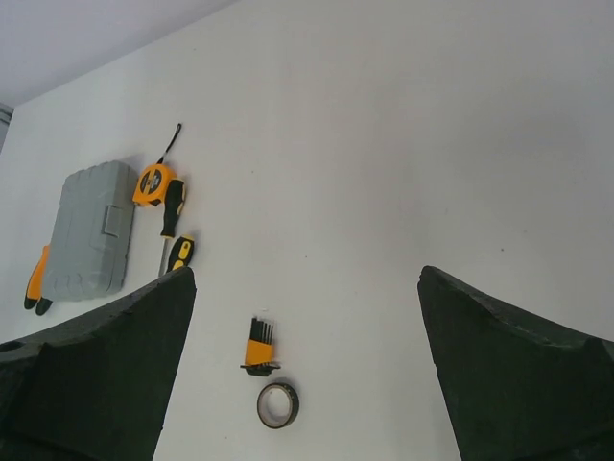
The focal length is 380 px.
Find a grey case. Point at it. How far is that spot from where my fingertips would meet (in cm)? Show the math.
Where the fingertips would meet: pixel (305, 272), depth: about 14.9 cm
Grey case: pixel (88, 249), depth: about 50.2 cm
Ahead = object depth - fingertip depth = 50.2 - 14.9 = 35.3 cm
Right of the fingertips: about -29.7 cm
Down from the fingertips: about 0.9 cm
Distance = sqrt(ahead^2 + right^2 + down^2) = sqrt(35.3^2 + (-29.7)^2 + 0.9^2) = 46.1 cm
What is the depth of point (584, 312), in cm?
30.4
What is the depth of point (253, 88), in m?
0.54
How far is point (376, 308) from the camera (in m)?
0.37
